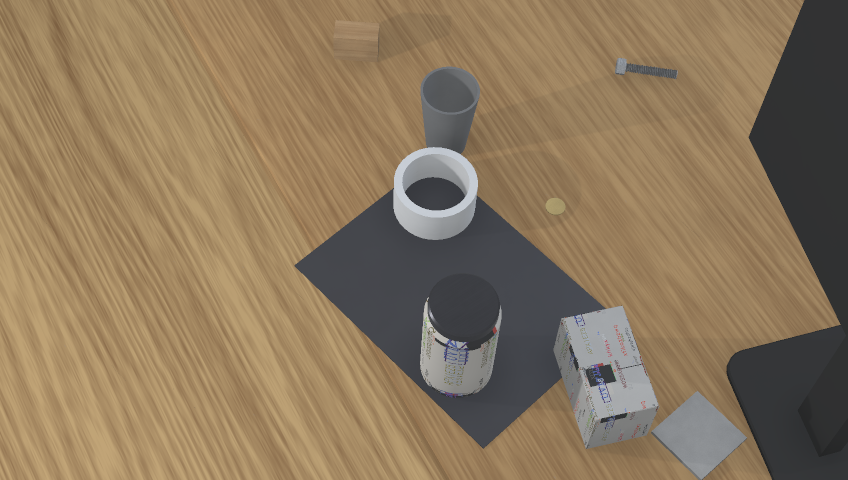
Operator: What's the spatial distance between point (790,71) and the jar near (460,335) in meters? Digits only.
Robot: 0.42
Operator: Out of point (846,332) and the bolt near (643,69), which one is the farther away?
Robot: bolt near (643,69)
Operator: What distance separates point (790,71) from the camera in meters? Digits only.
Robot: 1.37
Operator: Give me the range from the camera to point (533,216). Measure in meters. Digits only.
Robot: 1.60
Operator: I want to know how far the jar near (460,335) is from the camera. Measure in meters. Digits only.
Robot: 1.36
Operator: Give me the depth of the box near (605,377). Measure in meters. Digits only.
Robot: 1.41
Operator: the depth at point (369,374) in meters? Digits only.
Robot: 2.26
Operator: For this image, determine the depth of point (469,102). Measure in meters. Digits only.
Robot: 1.60
